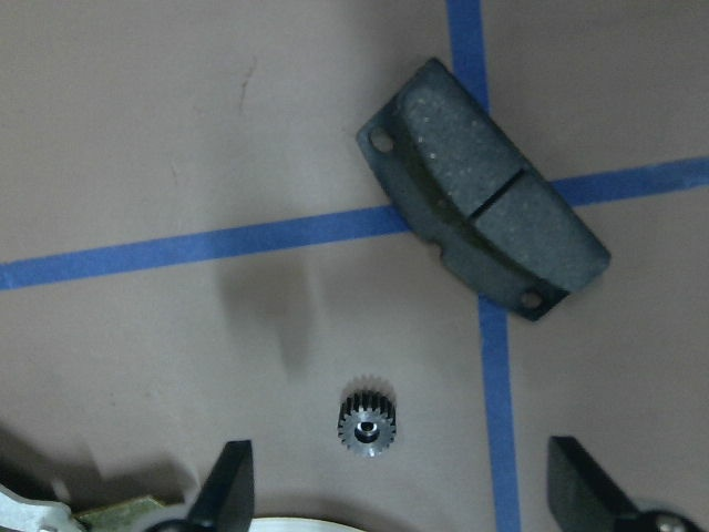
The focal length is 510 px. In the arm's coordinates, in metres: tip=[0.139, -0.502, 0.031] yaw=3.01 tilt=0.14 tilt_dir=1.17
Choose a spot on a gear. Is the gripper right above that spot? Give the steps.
Gear: pixel (368, 415)
Going straight down, the gripper lands at: (394, 399)
Error right in the image ≈ -0.010 m
Error up in the image ≈ -0.003 m
Image right, in the arm's axes = (cos(yaw), sin(yaw)) = (cos(3.01), sin(3.01)) = (-0.991, 0.131)
Image up, in the arm's axes = (-sin(yaw), cos(yaw)) = (-0.131, -0.991)
Move = error right × image right + error up × image up = -0.010 × (-0.991, 0.131) + (-0.003) × (-0.131, -0.991) = (0.010, 0.002) m
New position = tip + move = (0.139, -0.502) + (0.010, 0.002) = (0.149, -0.500) m
Distance to move = √(0.010² + 0.002²) = 0.010 m
Lined up (within 0.02 m)? 0.010 < 0.02, so yes
